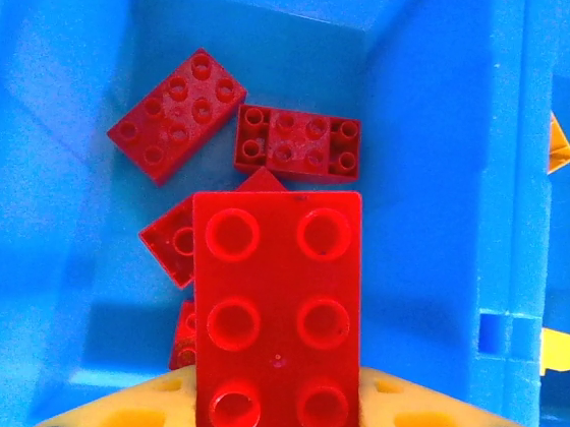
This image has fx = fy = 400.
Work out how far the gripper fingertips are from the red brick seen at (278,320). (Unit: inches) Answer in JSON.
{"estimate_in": 1.1}
